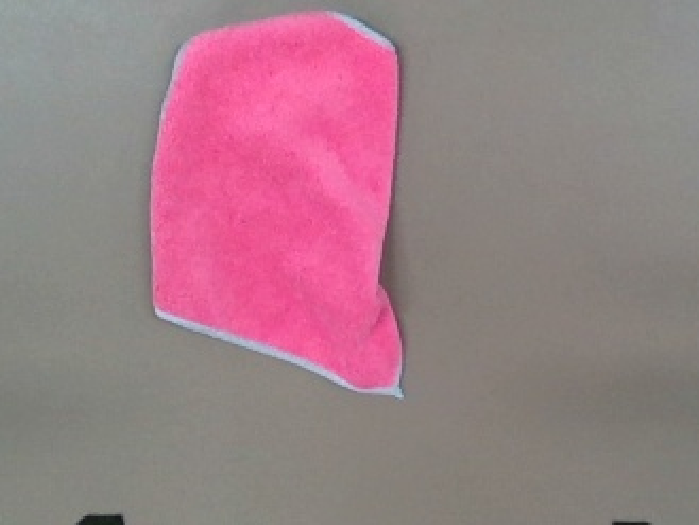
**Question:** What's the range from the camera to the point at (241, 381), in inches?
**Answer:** 23.7in.

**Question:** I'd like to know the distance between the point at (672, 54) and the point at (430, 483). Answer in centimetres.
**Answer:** 34.9cm.

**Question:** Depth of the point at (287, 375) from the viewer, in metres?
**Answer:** 0.598m.

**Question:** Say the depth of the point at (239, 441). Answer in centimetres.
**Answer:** 61.1cm.

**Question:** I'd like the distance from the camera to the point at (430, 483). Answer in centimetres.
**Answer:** 60.6cm.

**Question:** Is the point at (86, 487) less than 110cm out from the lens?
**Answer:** Yes.

